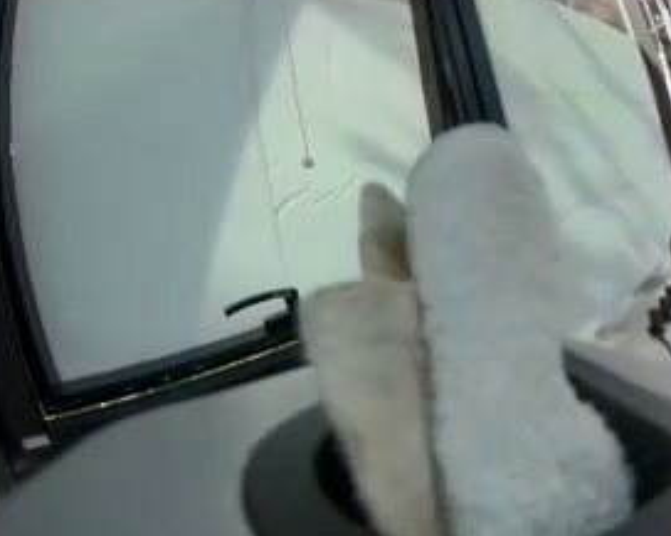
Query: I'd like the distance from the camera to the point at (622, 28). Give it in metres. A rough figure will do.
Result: The point at (622, 28) sits about 1.29 metres away.
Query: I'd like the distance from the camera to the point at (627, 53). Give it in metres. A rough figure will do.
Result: The point at (627, 53) sits about 1.24 metres away.
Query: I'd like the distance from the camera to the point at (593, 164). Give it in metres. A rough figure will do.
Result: The point at (593, 164) sits about 1.04 metres away.
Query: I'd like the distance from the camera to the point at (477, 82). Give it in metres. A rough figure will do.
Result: The point at (477, 82) sits about 0.68 metres away.
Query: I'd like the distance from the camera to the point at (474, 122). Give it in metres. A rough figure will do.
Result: The point at (474, 122) sits about 0.67 metres away.
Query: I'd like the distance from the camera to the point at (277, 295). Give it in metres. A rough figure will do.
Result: The point at (277, 295) sits about 0.66 metres away.
